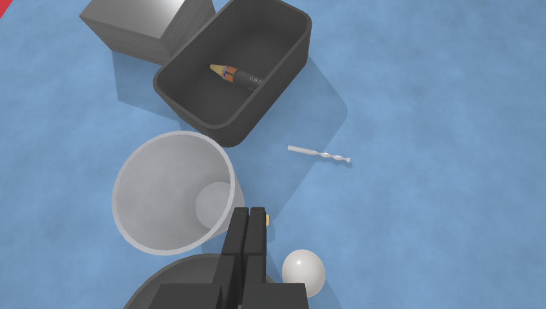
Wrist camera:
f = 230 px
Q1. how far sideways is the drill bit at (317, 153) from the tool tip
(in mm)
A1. Right by 62 millimeters

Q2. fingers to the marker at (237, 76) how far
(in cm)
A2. About 22.5 centimeters

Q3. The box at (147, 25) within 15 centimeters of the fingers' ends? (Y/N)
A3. N

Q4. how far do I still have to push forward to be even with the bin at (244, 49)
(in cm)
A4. About 25.9 centimeters

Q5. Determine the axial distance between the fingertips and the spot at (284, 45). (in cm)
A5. About 25.9 centimeters

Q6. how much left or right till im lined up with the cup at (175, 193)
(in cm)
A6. Left by 8.1 centimeters

